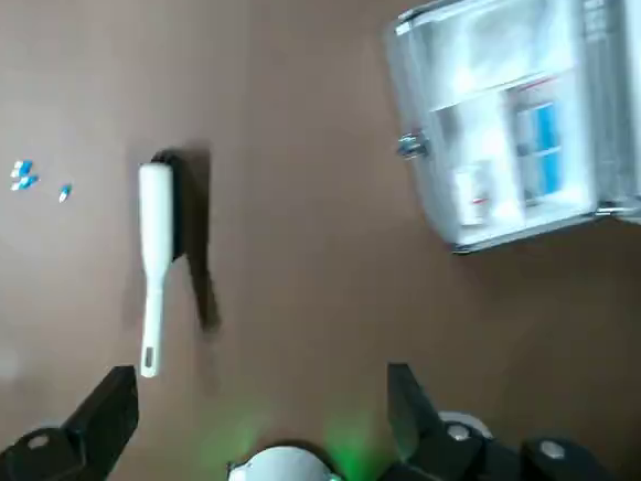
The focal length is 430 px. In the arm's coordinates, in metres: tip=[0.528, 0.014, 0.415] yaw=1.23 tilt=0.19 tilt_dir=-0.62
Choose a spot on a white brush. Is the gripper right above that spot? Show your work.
White brush: pixel (153, 260)
Going straight down, the gripper lands at: (300, 168)
Gap right in the image ~ -0.185 m
Gap up in the image ~ -0.111 m
Image right, in the arm's axes = (cos(yaw), sin(yaw)) = (cos(1.23), sin(1.23)) = (0.334, 0.942)
Image up, in the arm's axes = (-sin(yaw), cos(yaw)) = (-0.942, 0.334)
Move = gap right * image right + gap up * image up = -0.185 * (0.334, 0.942) + (-0.111) * (-0.942, 0.334) = (0.043, -0.211) m
New position = tip + move = (0.528, 0.014) + (0.043, -0.211) = (0.571, -0.197) m
Length of the move = sqrt(0.043**2 + (-0.211)**2) = 0.215 m
Lined up (within 0.02 m)? 0.215 >= 0.02, so no
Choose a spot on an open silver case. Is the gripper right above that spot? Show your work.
Open silver case: pixel (509, 162)
Going straight down, the gripper lands at: (300, 168)
Gap right in the image ~ 0.220 m
Gap up in the image ~ 0.022 m
Image right, in the arm's axes = (cos(yaw), sin(yaw)) = (cos(1.23), sin(1.23)) = (0.334, 0.942)
Image up, in the arm's axes = (-sin(yaw), cos(yaw)) = (-0.942, 0.334)
Move = gap right * image right + gap up * image up = 0.220 * (0.334, 0.942) + 0.022 * (-0.942, 0.334) = (0.053, 0.215) m
New position = tip + move = (0.528, 0.014) + (0.053, 0.215) = (0.581, 0.229) m
Length of the move = sqrt(0.053**2 + 0.215**2) = 0.221 m
Lined up (within 0.02 m)? 0.221 >= 0.02, so no
